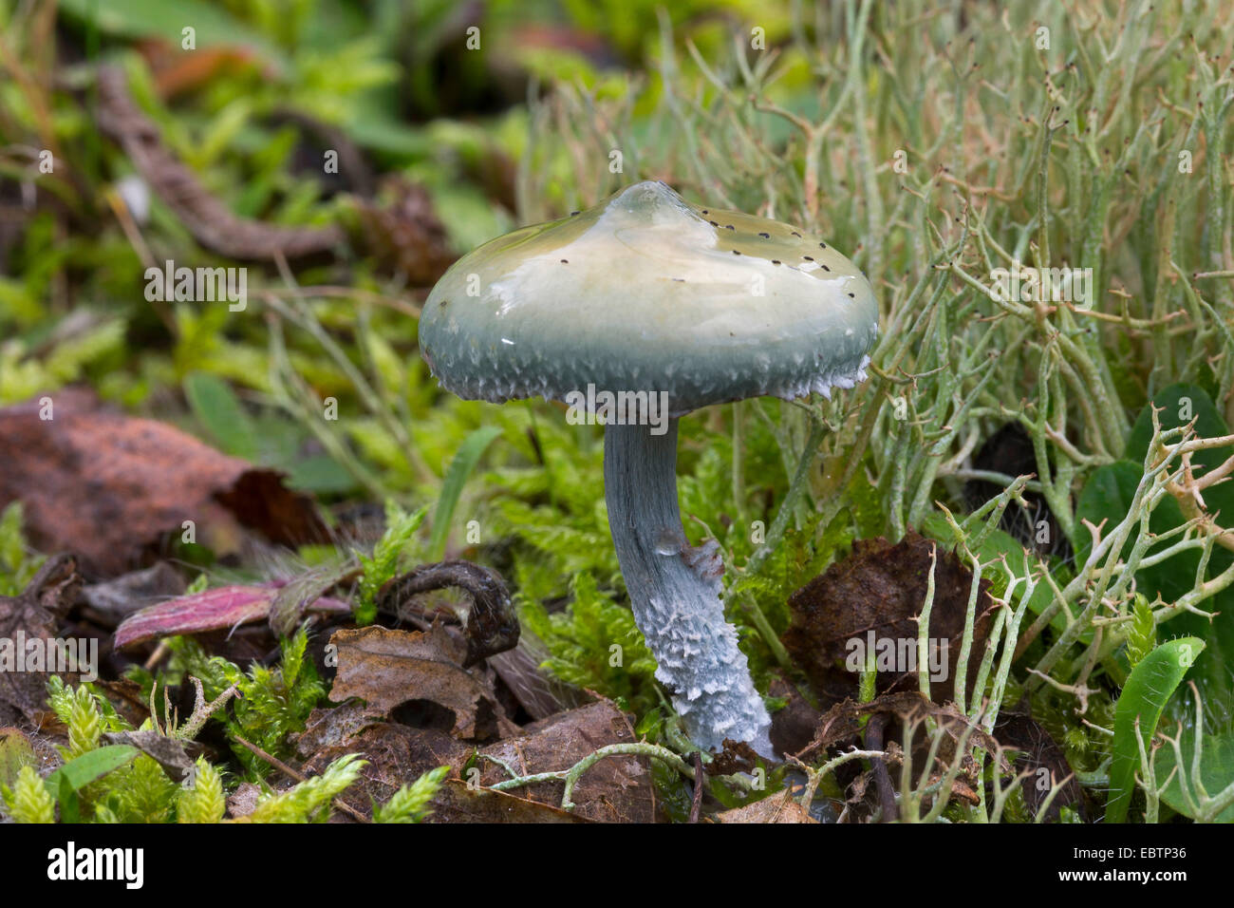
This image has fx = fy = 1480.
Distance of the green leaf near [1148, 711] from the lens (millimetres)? 145 mm
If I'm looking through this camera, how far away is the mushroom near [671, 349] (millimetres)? 128 mm
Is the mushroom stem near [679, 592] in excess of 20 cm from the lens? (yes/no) no
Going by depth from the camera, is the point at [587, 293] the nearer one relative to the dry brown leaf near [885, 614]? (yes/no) yes
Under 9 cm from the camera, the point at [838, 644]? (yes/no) no
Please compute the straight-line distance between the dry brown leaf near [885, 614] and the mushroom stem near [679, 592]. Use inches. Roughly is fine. 1 in
